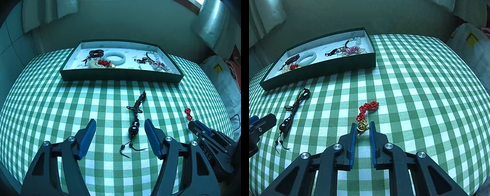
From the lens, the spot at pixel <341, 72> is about 20.9 cm away.
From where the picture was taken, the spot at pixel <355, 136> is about 9.5 cm away.
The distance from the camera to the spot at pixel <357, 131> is 12.1 cm.
